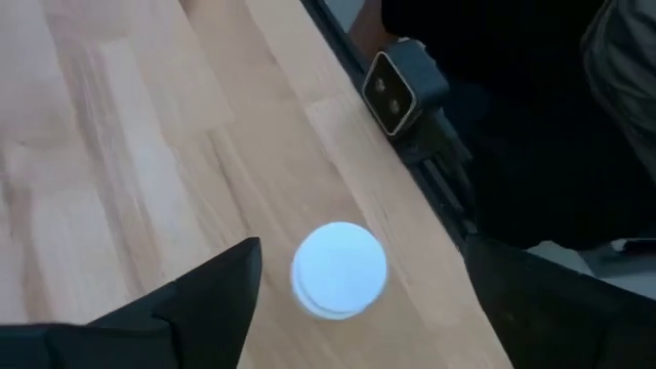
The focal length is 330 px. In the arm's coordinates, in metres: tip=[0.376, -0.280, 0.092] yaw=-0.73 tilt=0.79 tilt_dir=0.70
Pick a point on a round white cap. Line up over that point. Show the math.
Round white cap: at (340, 261)
Going straight down, the gripper lands at: (352, 256)
Offset right in the picture ≈ -0.004 m
Offset up in the picture ≈ -0.003 m
Picture right, in the arm's axes = (cos(yaw), sin(yaw)) = (cos(-0.73), sin(-0.73)) = (0.745, -0.667)
Picture up, in the arm's axes = (-sin(yaw), cos(yaw)) = (0.667, 0.745)
Move = offset right × picture right + offset up × picture up = -0.004 × (0.745, -0.667) + (-0.003) × (0.667, 0.745) = (-0.005, 0.000) m
Target = tip + move = (0.376, -0.280) + (-0.005, 0.000) = (0.371, -0.280) m
Distance to move = √((-0.005)² + 0.000²) = 0.005 m
Lined up before the move (within 0.02 m)? 0.005 < 0.02, so yes
